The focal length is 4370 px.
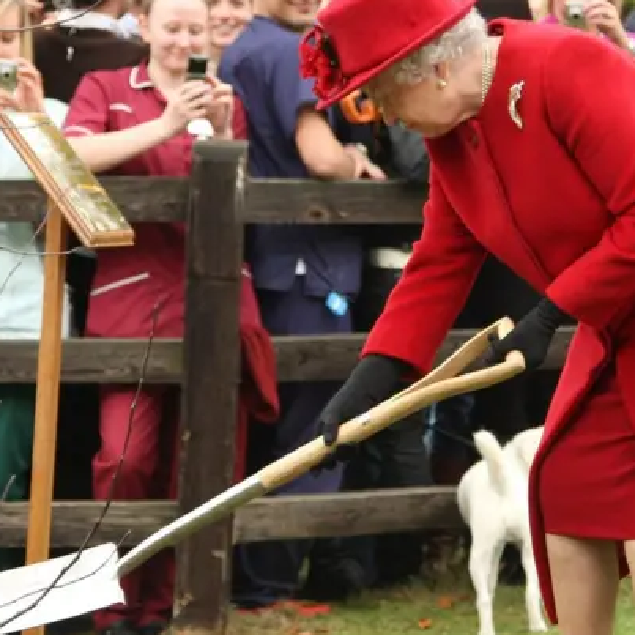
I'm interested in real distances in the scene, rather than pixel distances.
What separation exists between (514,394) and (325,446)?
22.8 ft

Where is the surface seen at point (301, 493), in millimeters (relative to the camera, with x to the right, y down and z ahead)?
(-61, 682, 16874)

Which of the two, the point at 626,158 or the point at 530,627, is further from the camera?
the point at 530,627

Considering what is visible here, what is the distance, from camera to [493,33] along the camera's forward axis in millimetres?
10629

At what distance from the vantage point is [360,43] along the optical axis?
10.1 metres

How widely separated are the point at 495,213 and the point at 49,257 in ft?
5.96

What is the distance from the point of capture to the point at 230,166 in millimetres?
15529

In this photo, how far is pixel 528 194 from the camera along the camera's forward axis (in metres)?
10.4

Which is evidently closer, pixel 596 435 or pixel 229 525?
pixel 596 435

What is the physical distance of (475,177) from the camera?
10544 millimetres

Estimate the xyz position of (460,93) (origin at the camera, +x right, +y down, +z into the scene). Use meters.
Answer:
(0.34, -0.53, 10.25)

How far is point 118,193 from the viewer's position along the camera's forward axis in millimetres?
15512

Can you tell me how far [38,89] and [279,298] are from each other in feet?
5.48

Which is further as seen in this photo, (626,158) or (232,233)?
(232,233)

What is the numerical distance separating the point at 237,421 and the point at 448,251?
4806mm

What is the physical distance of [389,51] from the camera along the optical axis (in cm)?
1003

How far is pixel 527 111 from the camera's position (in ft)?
33.6

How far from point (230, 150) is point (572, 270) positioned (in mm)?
5482

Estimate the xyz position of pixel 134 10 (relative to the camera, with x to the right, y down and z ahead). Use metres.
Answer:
(-0.79, -1.33, 18.83)

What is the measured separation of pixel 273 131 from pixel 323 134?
13.0 inches

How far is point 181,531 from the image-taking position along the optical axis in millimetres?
10680
